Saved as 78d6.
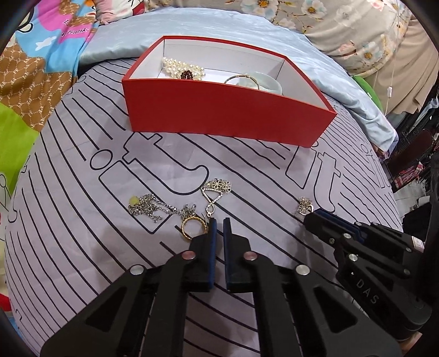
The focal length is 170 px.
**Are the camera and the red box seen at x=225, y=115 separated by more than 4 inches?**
Yep

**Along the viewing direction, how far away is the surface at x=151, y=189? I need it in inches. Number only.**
5.5

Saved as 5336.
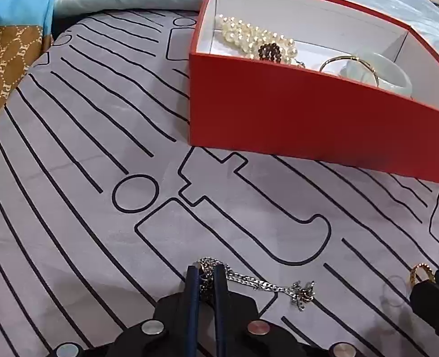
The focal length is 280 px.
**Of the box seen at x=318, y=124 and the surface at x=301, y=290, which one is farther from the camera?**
box seen at x=318, y=124

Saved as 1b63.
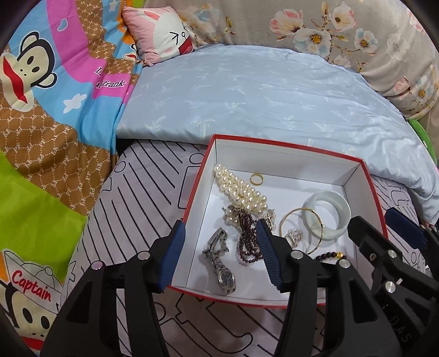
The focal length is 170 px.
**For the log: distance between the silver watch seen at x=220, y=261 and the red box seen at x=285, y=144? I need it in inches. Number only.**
6.5

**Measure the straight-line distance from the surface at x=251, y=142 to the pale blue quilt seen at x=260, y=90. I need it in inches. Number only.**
9.1

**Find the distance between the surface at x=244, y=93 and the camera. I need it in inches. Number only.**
13.8

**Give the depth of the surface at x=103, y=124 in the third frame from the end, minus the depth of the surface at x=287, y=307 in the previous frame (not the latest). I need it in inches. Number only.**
1.4

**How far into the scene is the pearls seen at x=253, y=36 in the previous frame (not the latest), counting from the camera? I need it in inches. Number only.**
9.2

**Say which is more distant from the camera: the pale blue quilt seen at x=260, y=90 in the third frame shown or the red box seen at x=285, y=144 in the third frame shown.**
pale blue quilt

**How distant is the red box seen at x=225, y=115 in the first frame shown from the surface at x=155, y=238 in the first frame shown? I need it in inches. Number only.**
5.0

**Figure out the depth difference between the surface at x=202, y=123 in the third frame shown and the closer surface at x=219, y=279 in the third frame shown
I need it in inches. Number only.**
4.8

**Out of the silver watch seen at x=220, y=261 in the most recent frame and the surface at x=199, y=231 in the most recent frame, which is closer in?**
silver watch seen at x=220, y=261 in the most recent frame

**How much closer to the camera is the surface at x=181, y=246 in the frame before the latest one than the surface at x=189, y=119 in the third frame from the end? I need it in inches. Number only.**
0.9

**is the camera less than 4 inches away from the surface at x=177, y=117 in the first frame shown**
Nope

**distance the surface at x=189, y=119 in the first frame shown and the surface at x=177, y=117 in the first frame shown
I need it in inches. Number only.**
0.5

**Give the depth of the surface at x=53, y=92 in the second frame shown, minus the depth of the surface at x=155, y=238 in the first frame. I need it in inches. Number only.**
3.0

